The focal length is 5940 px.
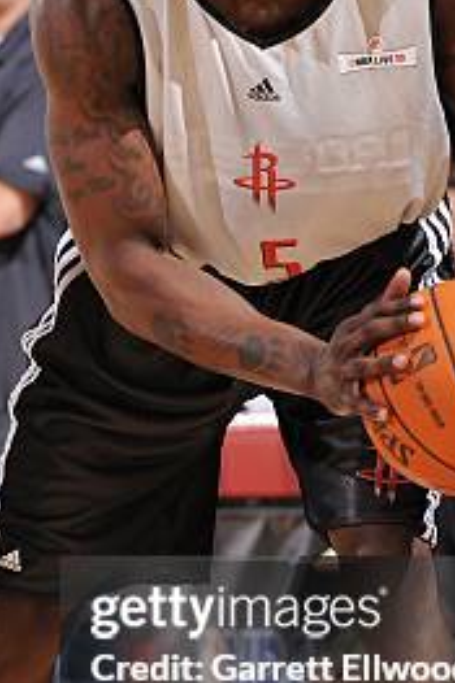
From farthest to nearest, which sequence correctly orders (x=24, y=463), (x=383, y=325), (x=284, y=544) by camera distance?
1. (x=284, y=544)
2. (x=24, y=463)
3. (x=383, y=325)

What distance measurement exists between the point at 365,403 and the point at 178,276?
20.2 inches

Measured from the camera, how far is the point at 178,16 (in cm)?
753

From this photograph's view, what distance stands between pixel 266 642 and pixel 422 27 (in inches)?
56.8

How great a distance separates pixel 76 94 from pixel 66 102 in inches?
0.7

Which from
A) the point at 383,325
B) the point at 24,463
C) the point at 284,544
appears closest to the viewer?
the point at 383,325

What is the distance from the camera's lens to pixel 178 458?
8.05 m

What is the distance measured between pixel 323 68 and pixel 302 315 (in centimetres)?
51

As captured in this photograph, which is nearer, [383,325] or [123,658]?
[383,325]

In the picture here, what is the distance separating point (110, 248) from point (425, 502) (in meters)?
0.66

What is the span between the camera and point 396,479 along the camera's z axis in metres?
7.72

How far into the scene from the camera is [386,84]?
7.55m

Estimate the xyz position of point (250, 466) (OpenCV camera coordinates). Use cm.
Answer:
(5, 26, 1223)

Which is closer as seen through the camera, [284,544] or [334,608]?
[334,608]

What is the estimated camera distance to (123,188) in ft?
24.5

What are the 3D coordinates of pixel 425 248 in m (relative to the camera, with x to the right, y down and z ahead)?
(0.26, -0.12, 7.91)

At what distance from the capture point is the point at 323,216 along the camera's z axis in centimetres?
765

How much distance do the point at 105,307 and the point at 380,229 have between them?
408 millimetres

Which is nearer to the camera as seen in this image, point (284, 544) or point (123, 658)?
point (123, 658)

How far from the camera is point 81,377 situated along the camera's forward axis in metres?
7.99

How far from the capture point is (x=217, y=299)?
7260 mm

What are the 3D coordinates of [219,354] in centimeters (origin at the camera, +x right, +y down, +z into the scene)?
(-1, 2, 719)

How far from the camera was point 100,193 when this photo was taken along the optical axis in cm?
749
